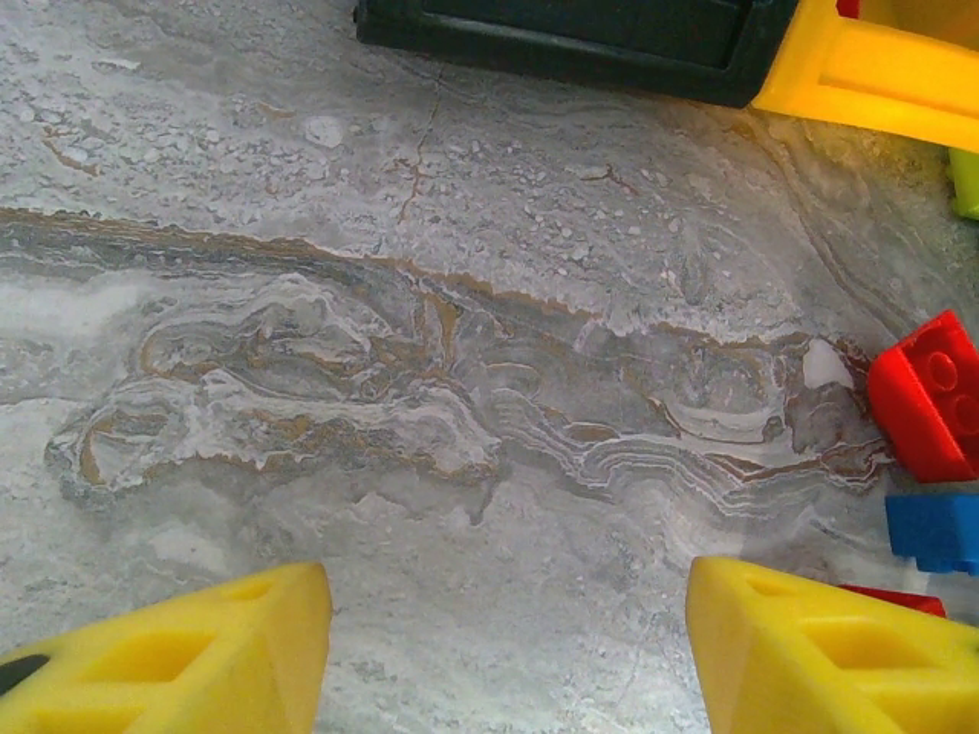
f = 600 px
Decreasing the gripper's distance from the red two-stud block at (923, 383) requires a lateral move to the right.
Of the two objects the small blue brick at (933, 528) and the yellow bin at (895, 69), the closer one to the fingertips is the small blue brick.
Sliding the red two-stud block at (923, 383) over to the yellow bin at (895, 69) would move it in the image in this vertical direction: up.
